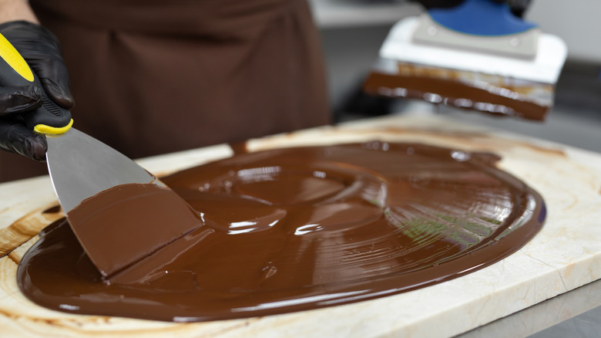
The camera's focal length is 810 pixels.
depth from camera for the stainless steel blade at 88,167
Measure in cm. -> Close to 64.0 cm.
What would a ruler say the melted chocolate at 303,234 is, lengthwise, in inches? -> My estimate is 16.8 in.
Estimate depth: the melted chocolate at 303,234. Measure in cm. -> 66.3 cm or so.
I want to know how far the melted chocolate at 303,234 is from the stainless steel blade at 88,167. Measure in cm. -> Around 17.9 cm, point to point.
